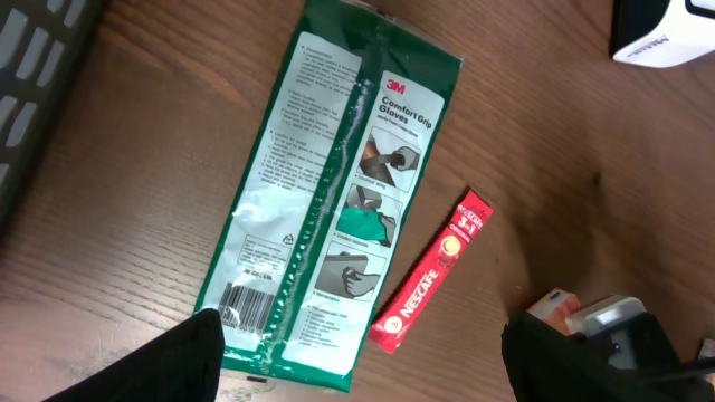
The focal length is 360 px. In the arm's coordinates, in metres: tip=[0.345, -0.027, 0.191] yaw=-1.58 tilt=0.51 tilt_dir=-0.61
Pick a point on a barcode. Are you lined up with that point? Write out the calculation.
Barcode: pixel (244, 306)
Going straight down, the gripper lands at: (284, 235)
Gap right in the image ≈ -0.030 m
Gap up in the image ≈ -0.052 m
Image right, in the arm's axes = (cos(yaw), sin(yaw)) = (cos(-1.58), sin(-1.58)) = (-0.009, -1.000)
Image up, in the arm's axes = (-sin(yaw), cos(yaw)) = (1.000, -0.009)
Move = gap right · image right + gap up · image up = -0.030 · (-0.009, -1.000) + (-0.052) · (1.000, -0.009) = (-0.052, 0.030) m
Goal = tip + move = (0.345, -0.027) + (-0.052, 0.030) = (0.293, 0.003) m
Distance to move = √((-0.052)² + 0.030²) = 0.060 m
Lined up (within 0.02 m)? 0.060 ≥ 0.02, so no
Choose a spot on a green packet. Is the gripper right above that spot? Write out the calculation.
Green packet: pixel (365, 83)
Going straight down, the gripper lands at: (284, 235)
Gap right in the image ≈ 0.061 m
Gap up in the image ≈ 0.118 m
Image right, in the arm's axes = (cos(yaw), sin(yaw)) = (cos(-1.58), sin(-1.58)) = (-0.009, -1.000)
Image up, in the arm's axes = (-sin(yaw), cos(yaw)) = (1.000, -0.009)
Move = gap right · image right + gap up · image up = 0.061 · (-0.009, -1.000) + 0.118 · (1.000, -0.009) = (0.117, -0.062) m
Goal = tip + move = (0.345, -0.027) + (0.117, -0.062) = (0.462, -0.089) m
Distance to move = √(0.117² + (-0.062)²) = 0.132 m
Lined up (within 0.02 m)? 0.132 ≥ 0.02, so no
